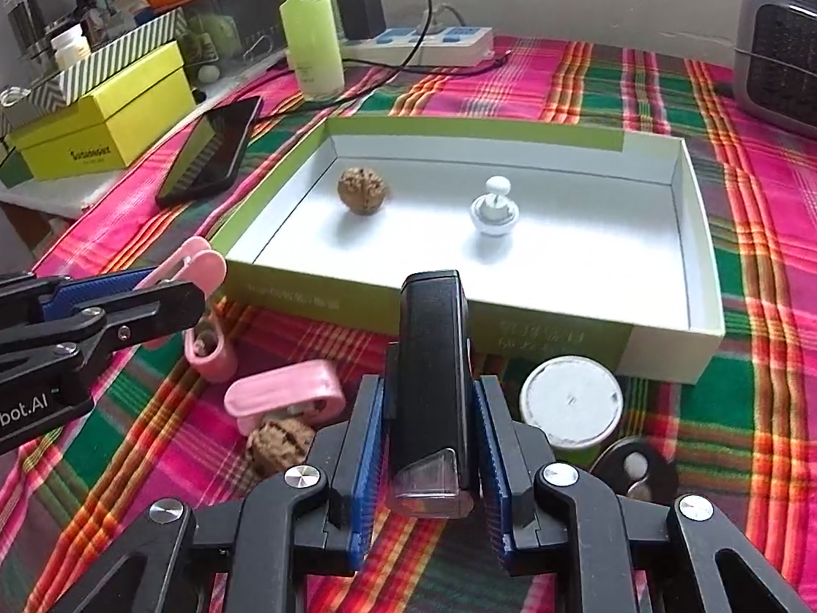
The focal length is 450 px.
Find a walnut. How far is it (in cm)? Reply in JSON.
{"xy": [364, 190], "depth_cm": 25.6}
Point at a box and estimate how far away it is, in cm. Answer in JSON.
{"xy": [104, 130], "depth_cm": 37.6}
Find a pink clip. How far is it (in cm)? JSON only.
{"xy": [303, 392], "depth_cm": 16.6}
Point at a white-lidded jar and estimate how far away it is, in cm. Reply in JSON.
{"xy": [71, 45], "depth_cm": 33.5}
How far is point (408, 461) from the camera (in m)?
0.096
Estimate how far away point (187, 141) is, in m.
0.383
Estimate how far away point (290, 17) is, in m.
0.361
